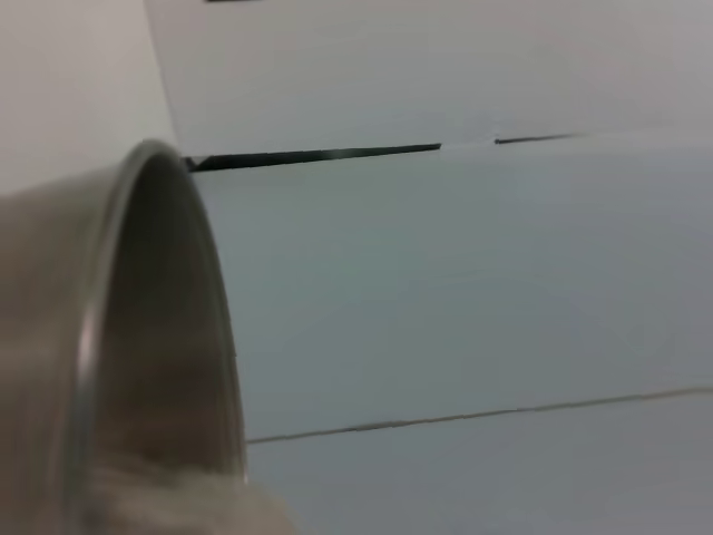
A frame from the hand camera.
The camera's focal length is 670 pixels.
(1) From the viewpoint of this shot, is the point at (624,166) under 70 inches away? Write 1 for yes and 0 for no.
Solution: 1
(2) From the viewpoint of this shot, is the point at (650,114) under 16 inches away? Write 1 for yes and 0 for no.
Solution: 0
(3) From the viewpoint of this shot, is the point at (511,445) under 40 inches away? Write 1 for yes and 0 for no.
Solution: 1
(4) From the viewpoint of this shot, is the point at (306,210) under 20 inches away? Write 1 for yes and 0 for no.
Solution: 0
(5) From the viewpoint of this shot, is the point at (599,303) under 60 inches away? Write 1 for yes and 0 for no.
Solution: 1
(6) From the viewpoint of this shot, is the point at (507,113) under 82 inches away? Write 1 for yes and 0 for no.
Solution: 1
